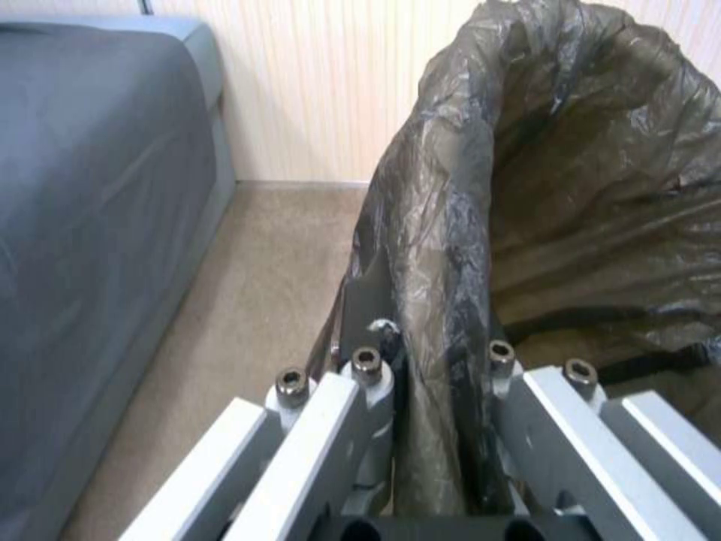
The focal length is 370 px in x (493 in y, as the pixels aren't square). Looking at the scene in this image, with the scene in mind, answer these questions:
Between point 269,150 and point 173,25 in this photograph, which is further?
point 269,150

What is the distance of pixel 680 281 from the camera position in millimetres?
203

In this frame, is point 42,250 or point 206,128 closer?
point 42,250

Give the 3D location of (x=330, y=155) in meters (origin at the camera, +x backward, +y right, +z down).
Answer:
(-0.832, -0.067, -0.197)

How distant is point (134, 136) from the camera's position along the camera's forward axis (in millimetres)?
475

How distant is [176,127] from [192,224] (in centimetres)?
11.7

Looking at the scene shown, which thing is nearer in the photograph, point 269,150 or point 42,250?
point 42,250

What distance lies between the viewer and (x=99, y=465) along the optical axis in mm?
495

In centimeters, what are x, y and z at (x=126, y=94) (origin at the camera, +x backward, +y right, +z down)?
(-48.2, -30.5, -17.5)

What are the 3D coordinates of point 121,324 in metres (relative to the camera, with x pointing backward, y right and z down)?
(-0.449, -0.290, 0.047)

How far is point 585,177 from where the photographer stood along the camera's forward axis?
8.10 inches

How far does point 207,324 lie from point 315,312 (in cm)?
18.6

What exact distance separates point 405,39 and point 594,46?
586mm

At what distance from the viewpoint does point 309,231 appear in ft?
2.535

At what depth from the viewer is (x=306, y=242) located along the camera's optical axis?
752 millimetres

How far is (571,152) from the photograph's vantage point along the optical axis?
0.204 m

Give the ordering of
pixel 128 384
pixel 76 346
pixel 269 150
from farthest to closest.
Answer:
pixel 269 150, pixel 128 384, pixel 76 346

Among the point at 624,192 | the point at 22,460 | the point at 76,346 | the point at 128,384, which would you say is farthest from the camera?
the point at 128,384

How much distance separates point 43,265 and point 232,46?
50.8 cm

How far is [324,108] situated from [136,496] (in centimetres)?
60.2

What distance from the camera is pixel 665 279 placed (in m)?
0.206

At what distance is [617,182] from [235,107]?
2.472 ft

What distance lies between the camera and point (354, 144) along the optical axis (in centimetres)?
81.5
